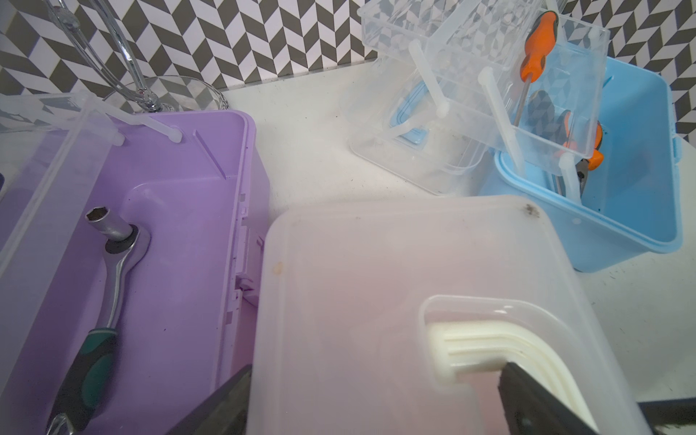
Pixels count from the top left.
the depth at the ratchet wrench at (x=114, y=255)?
~8.4 in
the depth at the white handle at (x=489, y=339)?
~3.7 in
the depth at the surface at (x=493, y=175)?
~8.9 in
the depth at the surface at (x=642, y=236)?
~7.6 in
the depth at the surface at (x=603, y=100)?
~13.4 in
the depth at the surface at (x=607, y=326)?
~9.2 in
